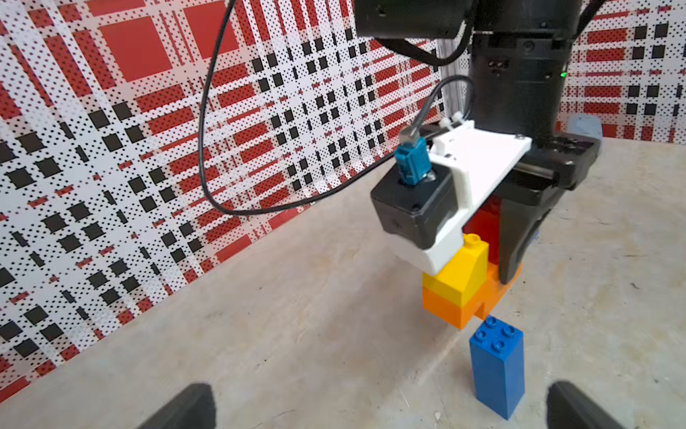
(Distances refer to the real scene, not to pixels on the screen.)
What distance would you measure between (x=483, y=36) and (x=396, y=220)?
0.115 m

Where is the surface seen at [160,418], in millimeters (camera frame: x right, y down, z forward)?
(-40, 43, 83)

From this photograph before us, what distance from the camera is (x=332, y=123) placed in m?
0.778

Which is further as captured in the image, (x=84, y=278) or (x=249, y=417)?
(x=84, y=278)

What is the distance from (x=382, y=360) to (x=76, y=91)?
1.702ft

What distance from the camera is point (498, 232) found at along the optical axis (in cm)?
21.3

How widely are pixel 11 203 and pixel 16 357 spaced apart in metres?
0.207

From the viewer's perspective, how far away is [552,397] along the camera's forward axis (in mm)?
88

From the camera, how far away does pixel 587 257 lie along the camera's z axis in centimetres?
40.6

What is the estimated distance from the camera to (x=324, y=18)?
0.696 m

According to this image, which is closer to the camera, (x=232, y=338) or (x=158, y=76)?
(x=232, y=338)

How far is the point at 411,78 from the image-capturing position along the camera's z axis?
87.5cm

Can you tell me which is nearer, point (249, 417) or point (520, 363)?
point (520, 363)

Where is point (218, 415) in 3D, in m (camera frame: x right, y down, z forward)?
(-0.131, 0.201, 0.391)

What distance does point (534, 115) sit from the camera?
186 millimetres

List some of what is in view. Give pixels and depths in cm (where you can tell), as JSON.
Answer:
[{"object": "red brick", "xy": [485, 225]}, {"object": "desk", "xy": [678, 326], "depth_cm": 30.8}, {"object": "yellow brick", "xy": [459, 267]}, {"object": "blue brick", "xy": [497, 368], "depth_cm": 26.7}]

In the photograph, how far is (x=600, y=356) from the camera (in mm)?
309

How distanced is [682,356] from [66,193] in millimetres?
747
